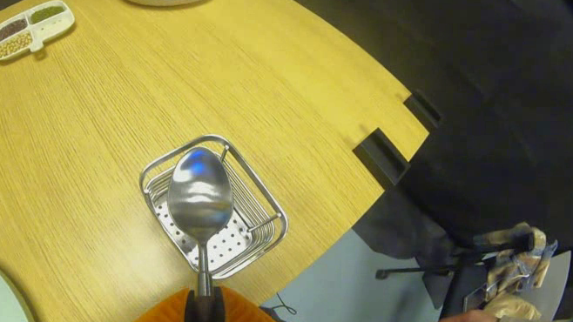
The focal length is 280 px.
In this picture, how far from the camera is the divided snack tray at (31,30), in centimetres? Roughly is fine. 28 cm, roughly.
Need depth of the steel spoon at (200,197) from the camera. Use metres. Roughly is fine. Roughly 0.15 m from the viewpoint.
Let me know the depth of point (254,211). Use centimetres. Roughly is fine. The camera is 29 cm from point (254,211).
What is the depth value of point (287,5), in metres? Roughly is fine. Somewhere near 0.55 m.
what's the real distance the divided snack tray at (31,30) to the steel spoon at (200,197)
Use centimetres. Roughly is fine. That's roughly 49 cm.
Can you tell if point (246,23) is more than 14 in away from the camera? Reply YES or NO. YES
